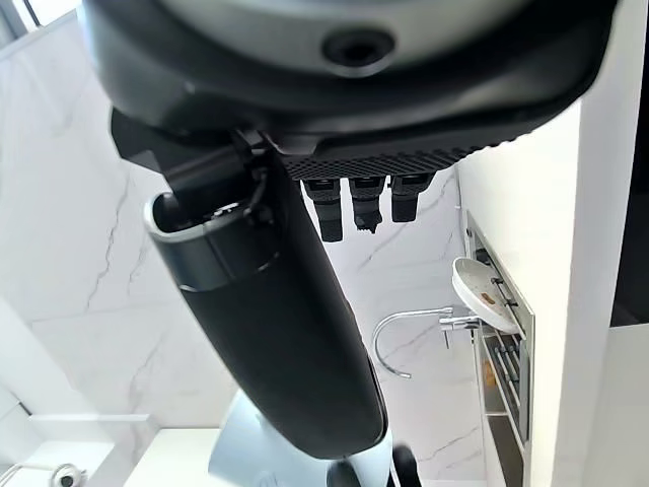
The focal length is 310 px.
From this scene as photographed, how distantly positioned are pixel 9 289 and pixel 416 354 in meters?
1.302

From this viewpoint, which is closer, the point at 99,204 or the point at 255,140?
the point at 255,140

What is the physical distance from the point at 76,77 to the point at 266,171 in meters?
0.922

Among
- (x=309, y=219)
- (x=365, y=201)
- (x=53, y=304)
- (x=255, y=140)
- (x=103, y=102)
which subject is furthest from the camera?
(x=53, y=304)

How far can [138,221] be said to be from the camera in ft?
2.712

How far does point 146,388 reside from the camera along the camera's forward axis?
110.9 centimetres

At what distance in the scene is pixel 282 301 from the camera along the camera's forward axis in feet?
0.238

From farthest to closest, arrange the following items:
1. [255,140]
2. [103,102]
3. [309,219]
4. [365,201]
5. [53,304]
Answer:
[53,304]
[103,102]
[365,201]
[309,219]
[255,140]

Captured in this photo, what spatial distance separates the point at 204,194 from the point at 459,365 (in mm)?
1004

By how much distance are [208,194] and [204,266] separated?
1.5 cm

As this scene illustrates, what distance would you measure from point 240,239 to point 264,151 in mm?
20

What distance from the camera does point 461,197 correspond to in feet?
1.943

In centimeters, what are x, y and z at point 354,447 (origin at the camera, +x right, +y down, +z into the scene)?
(1.1, 6.9, 10.9)

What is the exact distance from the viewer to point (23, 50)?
67.8 cm

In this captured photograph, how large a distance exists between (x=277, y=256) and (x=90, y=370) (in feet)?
4.560

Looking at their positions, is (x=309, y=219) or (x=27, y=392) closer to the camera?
(x=309, y=219)

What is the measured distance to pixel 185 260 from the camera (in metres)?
0.065

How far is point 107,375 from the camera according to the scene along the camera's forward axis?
43.32 inches

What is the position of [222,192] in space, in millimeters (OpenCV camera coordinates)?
(-21, -13, 64)

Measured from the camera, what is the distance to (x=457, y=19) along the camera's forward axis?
0.146ft

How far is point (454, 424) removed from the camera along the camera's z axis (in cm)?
104.5

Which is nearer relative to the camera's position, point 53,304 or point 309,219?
point 309,219

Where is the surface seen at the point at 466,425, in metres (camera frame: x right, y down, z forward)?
(0.480, 0.580, 1.036)
